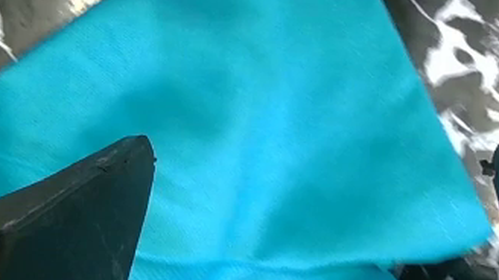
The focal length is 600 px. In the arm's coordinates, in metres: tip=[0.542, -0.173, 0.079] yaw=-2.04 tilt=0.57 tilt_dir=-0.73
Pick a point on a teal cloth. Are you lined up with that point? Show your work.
Teal cloth: at (250, 50)
Going straight down, the gripper lands at: (300, 80)
Offset right in the picture ≈ -0.017 m
Offset up in the picture ≈ 0.011 m
Picture right, in the arm's axes = (cos(yaw), sin(yaw)) = (cos(-2.04), sin(-2.04)) = (-0.452, -0.892)
Picture up, in the arm's axes = (-sin(yaw), cos(yaw)) = (0.892, -0.452)
Move = offset right * picture right + offset up * picture up = -0.017 * (-0.452, -0.892) + 0.011 * (0.892, -0.452) = (0.017, 0.010) m
New position = tip + move = (0.542, -0.173) + (0.017, 0.010) = (0.559, -0.163) m
Distance to move = sqrt(0.017^2 + 0.010^2) = 0.01972 m
Lined up (within 0.02 m)? 0.01972 < 0.02, so yes
